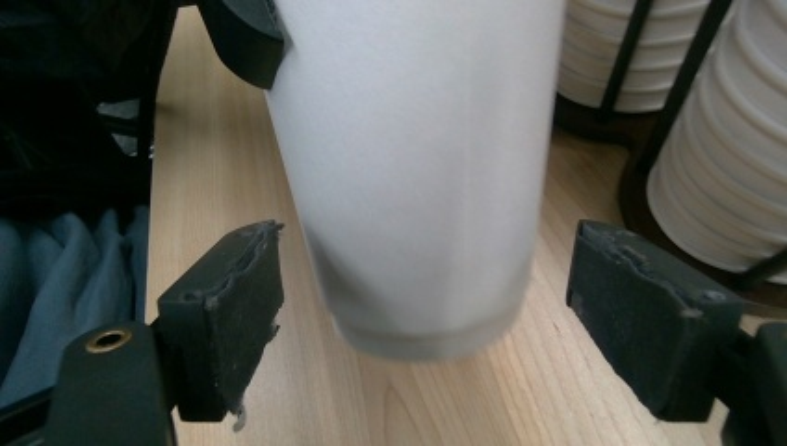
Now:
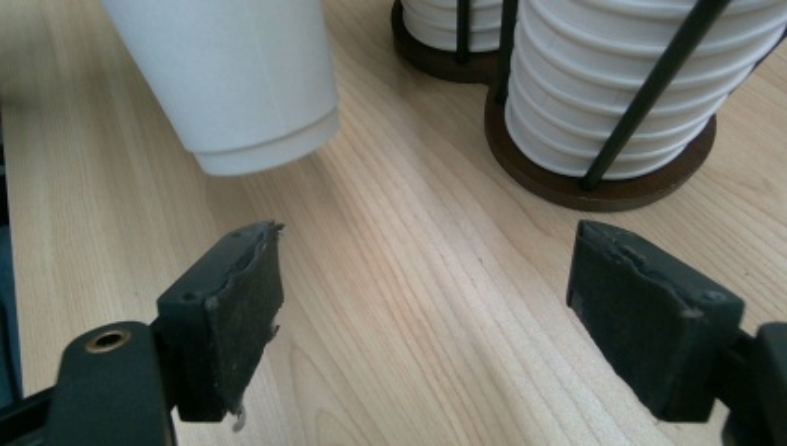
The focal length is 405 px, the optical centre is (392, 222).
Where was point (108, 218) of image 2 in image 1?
[231, 220]
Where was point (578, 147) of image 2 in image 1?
[743, 243]
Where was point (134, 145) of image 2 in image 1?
[262, 155]
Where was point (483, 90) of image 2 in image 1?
[622, 153]
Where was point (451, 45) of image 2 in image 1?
[595, 102]
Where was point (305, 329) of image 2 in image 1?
[401, 372]
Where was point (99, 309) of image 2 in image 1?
hidden
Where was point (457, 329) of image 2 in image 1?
[563, 411]
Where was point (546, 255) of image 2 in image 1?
hidden
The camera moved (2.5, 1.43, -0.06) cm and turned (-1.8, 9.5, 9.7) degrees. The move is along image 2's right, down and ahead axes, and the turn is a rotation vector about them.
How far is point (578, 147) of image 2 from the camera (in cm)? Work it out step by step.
Match in image 1: (743, 243)
Lens distortion: small
With the camera's turn undone = (743, 243) rotated by (1.8, -9.5, -9.7) degrees = (638, 181)
Shift in x = 638 - 578 = 60 px
Pixels from centre = 638 - 392 = 246 px
Depth = (focal length · move right - pixels from centre · move ahead) / shift = (405 · 2.5 - 246 · (-0.06)) / 60 = (1012.5 - (-14.76)) / 60 = 1027.26 / 60 = 17.1 cm
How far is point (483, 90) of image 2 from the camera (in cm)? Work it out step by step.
Match in image 1: (622, 153)
Lens distortion: small
With the camera's turn undone = (622, 153) rotated by (1.8, -9.5, -9.7) degrees = (527, 115)
Shift in x = 527 - 483 = 44 px
Pixels from centre = 527 - 392 = 135 px
Depth = (focal length · move right - pixels from centre · move ahead) / shift = (405 · 2.5 - 135 · (-0.06)) / 44 = (1012.5 - (-8.1)) / 44 = 1020.6 / 44 = 23.2 cm
